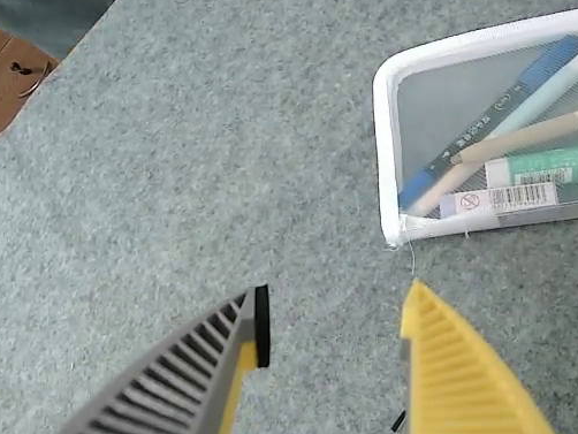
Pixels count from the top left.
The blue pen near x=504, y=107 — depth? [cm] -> Roughly 31.6 cm
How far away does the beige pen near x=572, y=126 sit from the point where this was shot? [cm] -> Roughly 29.8 cm
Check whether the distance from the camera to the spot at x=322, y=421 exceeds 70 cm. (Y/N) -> N
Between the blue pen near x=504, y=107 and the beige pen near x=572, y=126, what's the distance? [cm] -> Roughly 3.8 cm
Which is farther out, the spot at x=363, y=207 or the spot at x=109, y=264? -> The spot at x=109, y=264
